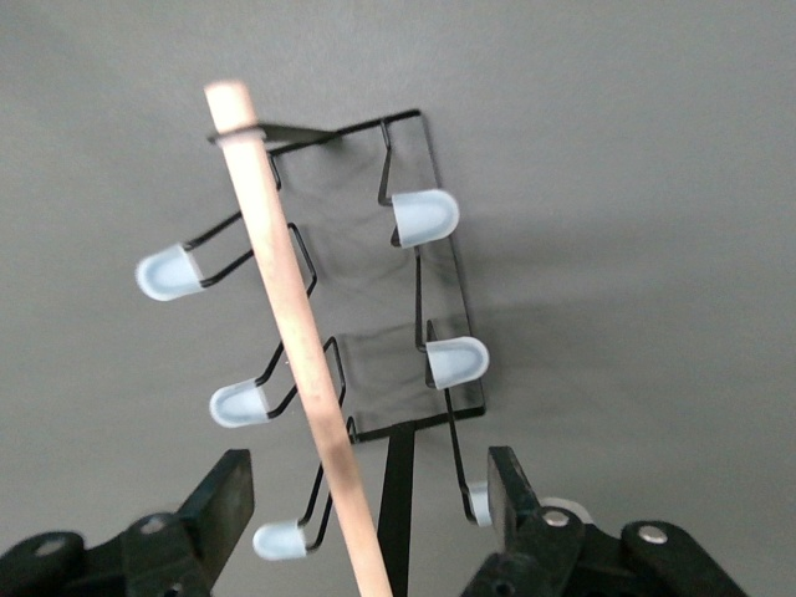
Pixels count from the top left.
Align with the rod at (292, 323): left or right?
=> Left.
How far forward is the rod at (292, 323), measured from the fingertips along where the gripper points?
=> 0.017 metres.
